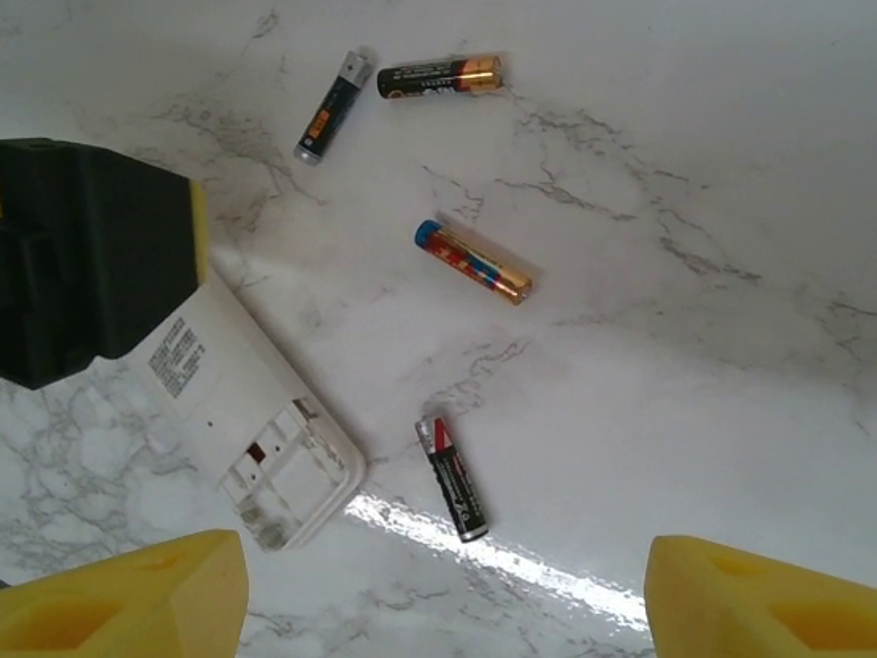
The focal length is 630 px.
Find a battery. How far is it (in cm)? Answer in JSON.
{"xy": [433, 433], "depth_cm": 20.7}
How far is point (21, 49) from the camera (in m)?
0.30
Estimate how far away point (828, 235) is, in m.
0.17
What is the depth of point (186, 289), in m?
0.20
